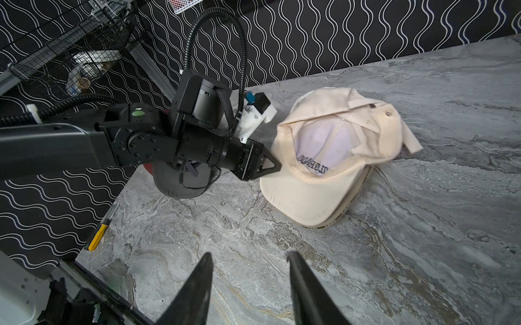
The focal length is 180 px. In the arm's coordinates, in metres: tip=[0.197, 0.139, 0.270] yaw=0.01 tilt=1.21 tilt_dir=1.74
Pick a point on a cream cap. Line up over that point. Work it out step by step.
Cream cap: at (310, 194)
Spot straight below the gripper: (319, 306)
Offset right in the image ~ 0.026 m, after correcting for the viewing angle (in raw pixels, the point is left of the landing spot)
Offset up in the image ~ 0.133 m
Image right, in the arm's axes = (cos(yaw), sin(yaw)) = (cos(0.01), sin(0.01)) = (1.000, 0.010)
Image up, in the arm's axes = (-sin(yaw), cos(yaw)) = (-0.010, 1.000)
Move = offset right * image right + offset up * image up = 0.026 * (1.000, 0.010) + 0.133 * (-0.010, 1.000) = (0.025, 0.133) m
Target = tip + move = (0.197, 0.139) + (0.025, 0.133) = (0.222, 0.272) m
Length of the move = sqrt(0.025**2 + 0.133**2) = 0.135 m
Lined up already (within 0.02 m)? 0.135 >= 0.02, so no
